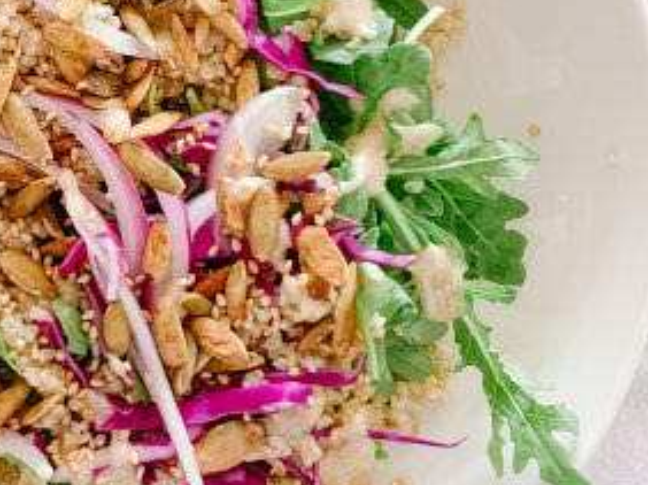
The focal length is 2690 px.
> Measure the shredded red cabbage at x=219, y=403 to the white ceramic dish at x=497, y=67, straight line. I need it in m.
0.100 m.
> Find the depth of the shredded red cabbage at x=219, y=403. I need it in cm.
52.4 cm.
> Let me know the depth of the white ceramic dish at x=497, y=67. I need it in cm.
56.7 cm.
